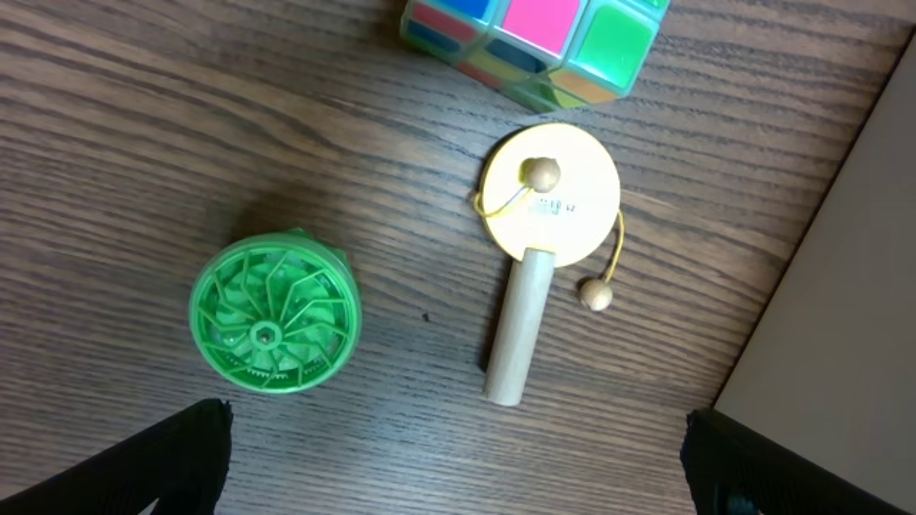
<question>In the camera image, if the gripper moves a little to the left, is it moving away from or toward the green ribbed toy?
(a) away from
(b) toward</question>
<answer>(b)</answer>
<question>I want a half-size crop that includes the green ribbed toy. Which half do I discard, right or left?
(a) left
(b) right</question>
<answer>(b)</answer>
